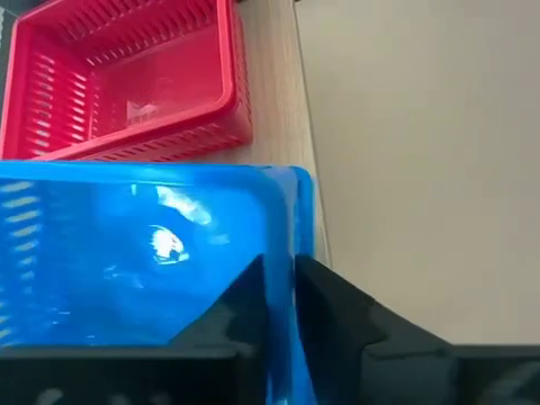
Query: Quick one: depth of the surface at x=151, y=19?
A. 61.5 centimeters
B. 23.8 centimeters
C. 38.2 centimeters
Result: B
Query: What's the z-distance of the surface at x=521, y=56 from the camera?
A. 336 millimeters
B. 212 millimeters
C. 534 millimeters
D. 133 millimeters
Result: A
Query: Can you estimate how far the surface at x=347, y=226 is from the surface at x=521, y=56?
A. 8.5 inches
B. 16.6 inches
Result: A
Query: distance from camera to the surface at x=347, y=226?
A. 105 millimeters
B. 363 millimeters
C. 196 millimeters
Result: B
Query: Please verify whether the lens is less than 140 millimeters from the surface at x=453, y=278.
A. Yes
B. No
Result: B
